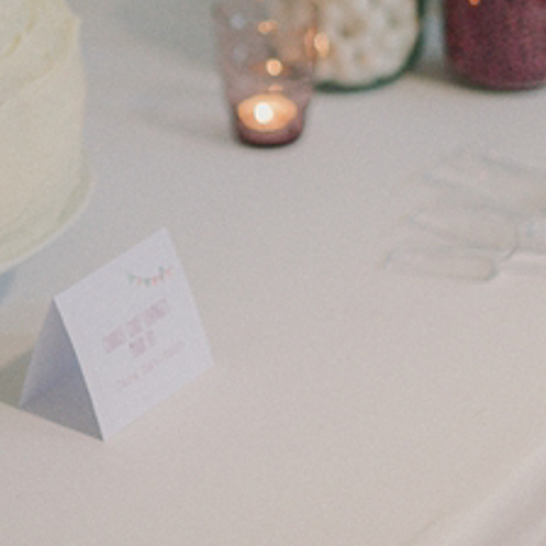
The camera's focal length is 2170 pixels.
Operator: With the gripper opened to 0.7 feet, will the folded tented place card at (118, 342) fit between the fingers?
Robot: Yes.
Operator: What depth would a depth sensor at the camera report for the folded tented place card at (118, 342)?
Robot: 4.1 feet.
